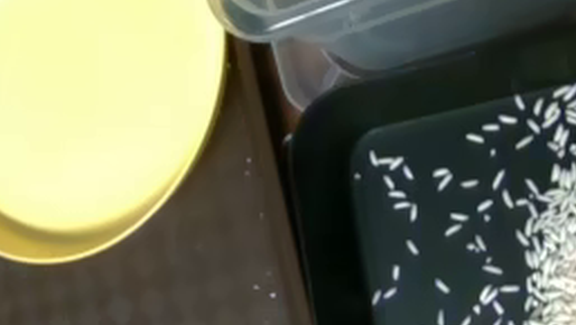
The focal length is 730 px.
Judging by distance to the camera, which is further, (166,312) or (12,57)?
(12,57)

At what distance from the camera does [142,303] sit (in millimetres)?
325

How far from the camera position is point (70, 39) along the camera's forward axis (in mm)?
355

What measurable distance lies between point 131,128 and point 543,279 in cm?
18.8

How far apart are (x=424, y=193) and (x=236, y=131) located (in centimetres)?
8.6

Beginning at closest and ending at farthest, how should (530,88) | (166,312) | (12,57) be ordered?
(530,88), (166,312), (12,57)

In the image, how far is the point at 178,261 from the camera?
0.321 metres

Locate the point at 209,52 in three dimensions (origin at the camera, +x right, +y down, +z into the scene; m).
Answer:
(-0.034, -0.047, 0.319)

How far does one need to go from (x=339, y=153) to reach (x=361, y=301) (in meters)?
0.059

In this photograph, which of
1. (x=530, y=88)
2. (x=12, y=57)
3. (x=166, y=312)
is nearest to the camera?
(x=530, y=88)

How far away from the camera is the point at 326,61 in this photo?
305mm

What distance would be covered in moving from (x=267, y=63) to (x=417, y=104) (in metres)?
0.068

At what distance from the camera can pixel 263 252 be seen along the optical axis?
306mm

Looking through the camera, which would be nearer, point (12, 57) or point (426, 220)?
point (426, 220)

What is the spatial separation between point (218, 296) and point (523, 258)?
0.411ft

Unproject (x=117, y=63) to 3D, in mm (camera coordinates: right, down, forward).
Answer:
(-81, -46, 343)

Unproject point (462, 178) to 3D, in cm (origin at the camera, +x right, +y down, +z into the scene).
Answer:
(6.5, 0.6, 27.9)

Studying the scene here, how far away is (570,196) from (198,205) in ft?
0.493

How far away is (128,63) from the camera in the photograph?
13.37 inches

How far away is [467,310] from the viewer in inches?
10.75

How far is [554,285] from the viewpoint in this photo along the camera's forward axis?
0.861 ft

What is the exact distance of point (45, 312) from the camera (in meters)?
0.345
